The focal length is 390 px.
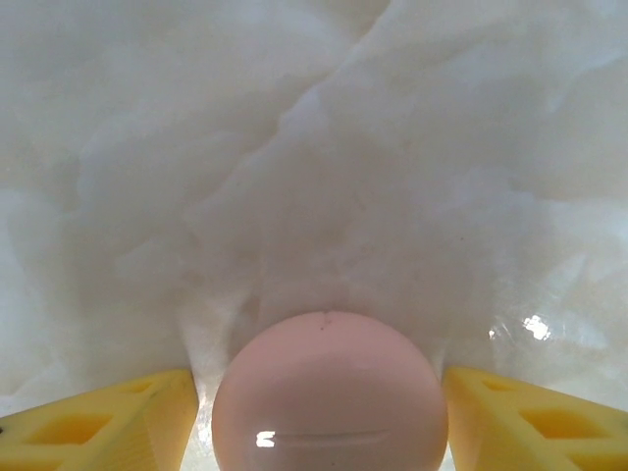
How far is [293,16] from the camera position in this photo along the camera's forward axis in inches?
2.80

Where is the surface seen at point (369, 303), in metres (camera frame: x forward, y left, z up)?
(0.087, -0.012, -0.014)

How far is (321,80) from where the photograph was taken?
0.074 metres

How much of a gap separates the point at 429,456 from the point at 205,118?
0.081m

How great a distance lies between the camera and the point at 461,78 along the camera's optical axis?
75mm

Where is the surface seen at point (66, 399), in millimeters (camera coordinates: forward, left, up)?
(73, 48, -31)

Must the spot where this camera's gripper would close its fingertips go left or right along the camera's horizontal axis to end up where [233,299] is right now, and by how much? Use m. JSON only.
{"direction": "left", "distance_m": 0.019}

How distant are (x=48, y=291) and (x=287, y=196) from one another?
56 millimetres

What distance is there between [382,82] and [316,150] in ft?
0.059

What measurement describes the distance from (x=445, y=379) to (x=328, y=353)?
3.4cm

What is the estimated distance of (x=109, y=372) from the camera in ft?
0.292

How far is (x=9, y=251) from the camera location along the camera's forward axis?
8.1 centimetres

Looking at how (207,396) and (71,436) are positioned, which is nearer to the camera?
(71,436)

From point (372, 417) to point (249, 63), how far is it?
2.82 inches

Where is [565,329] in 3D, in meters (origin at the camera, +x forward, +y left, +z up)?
(0.090, -0.059, -0.021)

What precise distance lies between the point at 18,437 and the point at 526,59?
0.368 ft

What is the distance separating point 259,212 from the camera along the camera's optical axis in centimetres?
8.0

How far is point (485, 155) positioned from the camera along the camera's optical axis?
0.259 ft

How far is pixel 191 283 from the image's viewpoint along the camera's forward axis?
84 millimetres

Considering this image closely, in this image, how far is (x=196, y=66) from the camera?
73 mm

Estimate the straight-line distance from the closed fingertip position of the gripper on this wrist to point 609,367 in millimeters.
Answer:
72

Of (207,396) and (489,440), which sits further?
(207,396)

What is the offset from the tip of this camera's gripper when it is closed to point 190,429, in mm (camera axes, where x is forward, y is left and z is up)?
(1, 31, -11)
